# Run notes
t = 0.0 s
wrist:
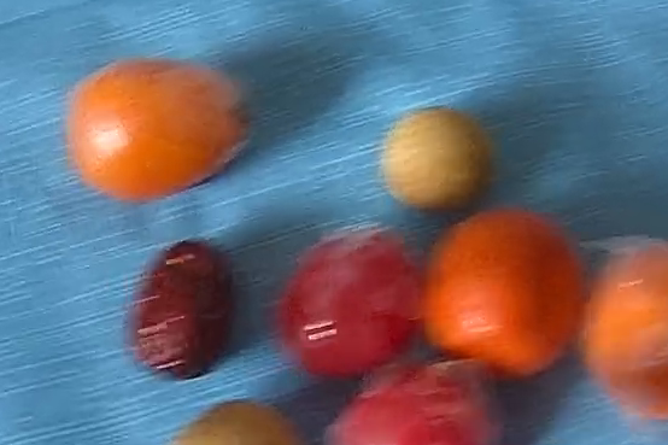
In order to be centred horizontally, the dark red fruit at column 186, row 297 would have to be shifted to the right.
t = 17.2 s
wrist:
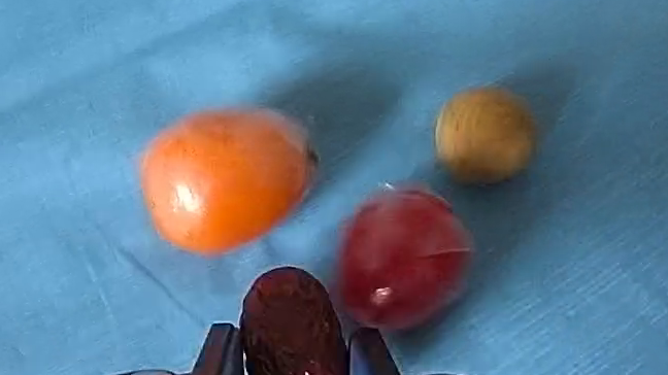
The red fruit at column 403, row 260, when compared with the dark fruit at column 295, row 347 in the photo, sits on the right.
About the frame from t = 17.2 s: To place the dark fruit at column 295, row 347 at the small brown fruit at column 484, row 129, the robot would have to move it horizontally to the right in the image.
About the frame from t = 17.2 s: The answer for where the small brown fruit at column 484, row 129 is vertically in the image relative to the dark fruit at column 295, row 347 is up.
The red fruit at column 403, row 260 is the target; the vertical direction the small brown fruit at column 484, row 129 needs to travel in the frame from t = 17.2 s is down.
